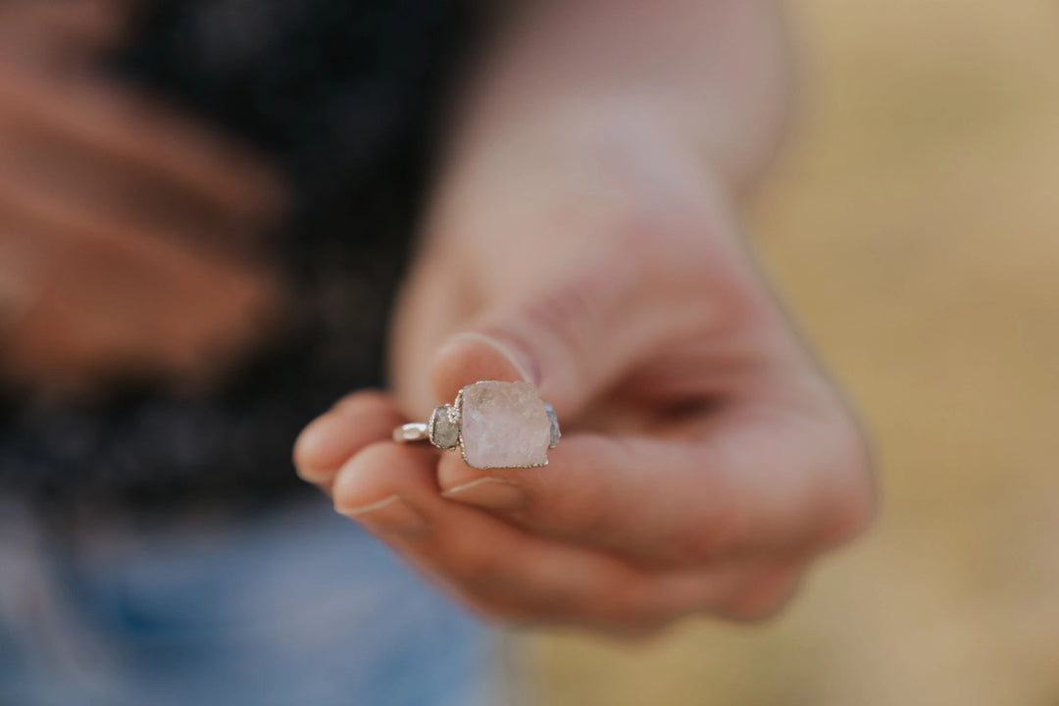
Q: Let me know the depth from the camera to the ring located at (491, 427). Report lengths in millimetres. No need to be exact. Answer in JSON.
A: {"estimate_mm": 161}
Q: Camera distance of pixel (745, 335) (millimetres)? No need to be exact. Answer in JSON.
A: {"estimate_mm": 205}
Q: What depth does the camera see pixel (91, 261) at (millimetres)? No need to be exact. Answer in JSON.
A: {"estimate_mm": 234}
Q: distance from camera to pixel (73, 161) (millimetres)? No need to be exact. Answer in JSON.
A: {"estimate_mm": 231}
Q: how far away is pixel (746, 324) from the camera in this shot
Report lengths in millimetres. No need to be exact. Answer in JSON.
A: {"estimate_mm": 205}
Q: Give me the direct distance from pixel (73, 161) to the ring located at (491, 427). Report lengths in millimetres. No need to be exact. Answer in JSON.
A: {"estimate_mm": 113}
